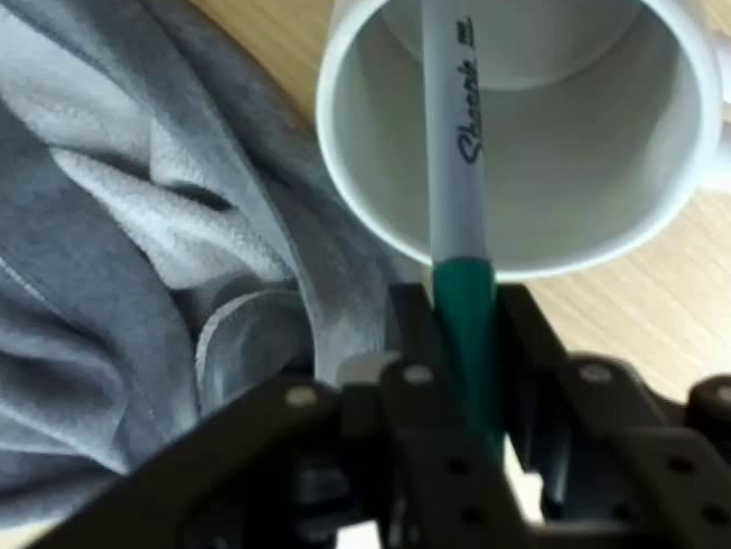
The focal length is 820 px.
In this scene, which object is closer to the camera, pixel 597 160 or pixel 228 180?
pixel 597 160

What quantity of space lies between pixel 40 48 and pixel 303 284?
0.430 feet

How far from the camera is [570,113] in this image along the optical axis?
10.22 inches

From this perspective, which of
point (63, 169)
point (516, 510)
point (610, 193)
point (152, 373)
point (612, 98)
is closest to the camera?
point (516, 510)

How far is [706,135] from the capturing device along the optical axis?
0.179m

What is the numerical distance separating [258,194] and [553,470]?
6.43 inches

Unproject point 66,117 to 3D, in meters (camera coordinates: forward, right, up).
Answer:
(0.304, -0.114, 0.060)

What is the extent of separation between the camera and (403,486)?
0.326 ft

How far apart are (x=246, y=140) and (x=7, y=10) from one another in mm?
96

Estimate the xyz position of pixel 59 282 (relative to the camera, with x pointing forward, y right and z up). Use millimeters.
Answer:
(325, -124, -3)

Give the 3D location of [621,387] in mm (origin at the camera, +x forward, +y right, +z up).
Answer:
(128, 38, -17)

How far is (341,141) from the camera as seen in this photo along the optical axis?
0.623 ft

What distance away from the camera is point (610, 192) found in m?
0.214

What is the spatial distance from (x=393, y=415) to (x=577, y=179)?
130 millimetres

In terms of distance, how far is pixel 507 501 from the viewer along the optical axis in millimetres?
94

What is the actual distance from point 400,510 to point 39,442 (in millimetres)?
305

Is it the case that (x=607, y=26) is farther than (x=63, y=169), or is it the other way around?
(x=63, y=169)

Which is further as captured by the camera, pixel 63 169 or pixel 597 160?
pixel 63 169

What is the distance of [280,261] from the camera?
0.328 metres

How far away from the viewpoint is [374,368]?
139 millimetres

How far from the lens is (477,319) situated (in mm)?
157

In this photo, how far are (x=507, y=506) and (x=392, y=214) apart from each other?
0.393ft

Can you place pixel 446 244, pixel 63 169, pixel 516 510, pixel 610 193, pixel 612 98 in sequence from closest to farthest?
pixel 516 510 → pixel 446 244 → pixel 610 193 → pixel 612 98 → pixel 63 169
